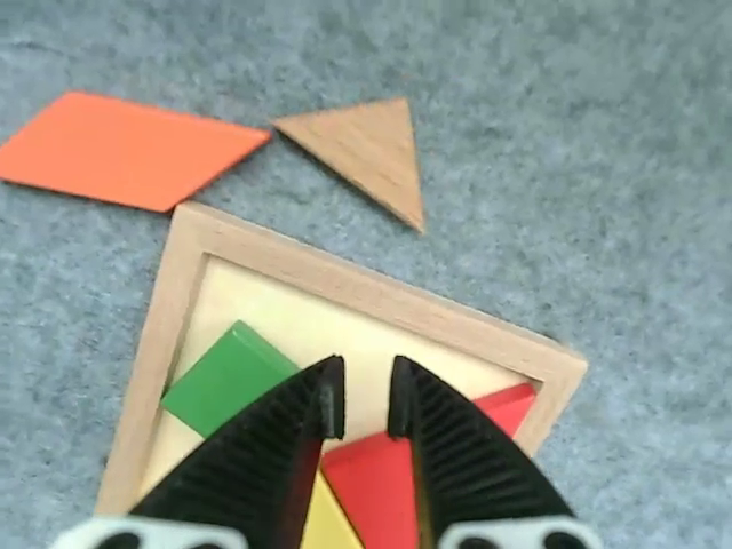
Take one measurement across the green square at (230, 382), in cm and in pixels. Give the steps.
Physical span ≈ 3.5 cm
Edge pixels: (188, 425), (269, 343)
Apparent span = sqrt((269 - 188)^2 + (425 - 343)^2) = 115 px
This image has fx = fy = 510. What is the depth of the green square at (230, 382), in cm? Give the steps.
Depth = focal length * physical span / apparent span = 510 * 3.5 / 115 = 15.5 cm
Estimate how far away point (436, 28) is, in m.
0.128
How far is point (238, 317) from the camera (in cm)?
15.1
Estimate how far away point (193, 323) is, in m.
0.150
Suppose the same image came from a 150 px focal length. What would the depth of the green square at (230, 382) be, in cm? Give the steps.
Depth = focal length * physical span / apparent span = 150 * 3.5 / 115 = 4.6 cm
